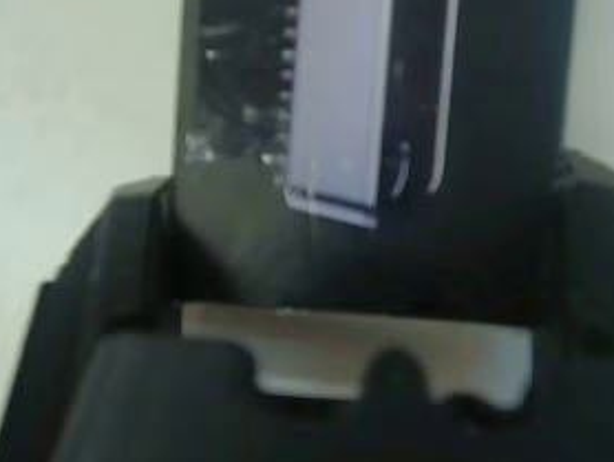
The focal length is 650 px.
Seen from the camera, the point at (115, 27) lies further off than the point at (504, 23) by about 53 millimetres.
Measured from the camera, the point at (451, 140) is 92 millimetres away.
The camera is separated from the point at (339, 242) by 93 millimetres.
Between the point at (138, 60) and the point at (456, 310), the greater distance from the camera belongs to the point at (138, 60).
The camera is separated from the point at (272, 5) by 96 millimetres.
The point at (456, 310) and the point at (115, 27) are 100 millimetres apart.
